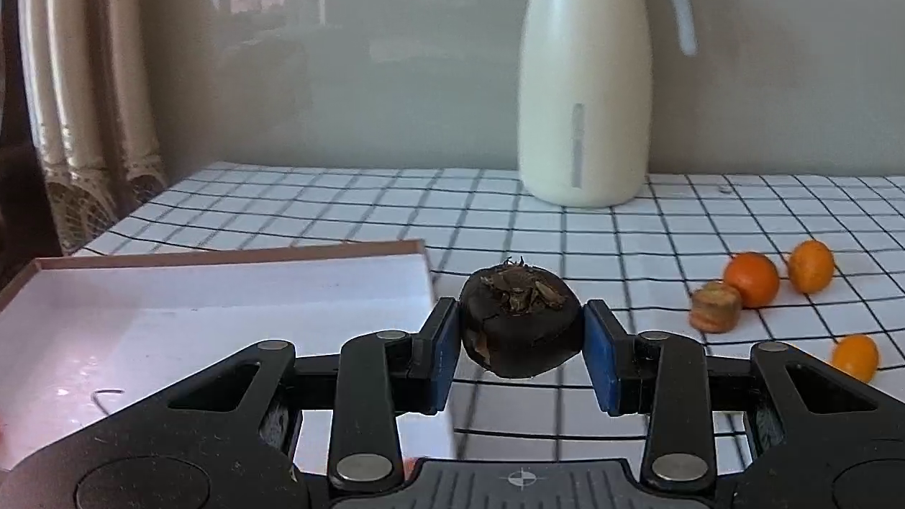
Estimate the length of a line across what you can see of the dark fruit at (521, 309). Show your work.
Actual size ≈ 3.4 cm
Opposite edges: (518, 261), (526, 377)
Size in pixels = √((526 - 518)² + (377 - 261)²) = 116 px
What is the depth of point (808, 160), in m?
0.61
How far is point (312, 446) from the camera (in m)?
0.23
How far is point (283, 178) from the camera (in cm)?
59.7
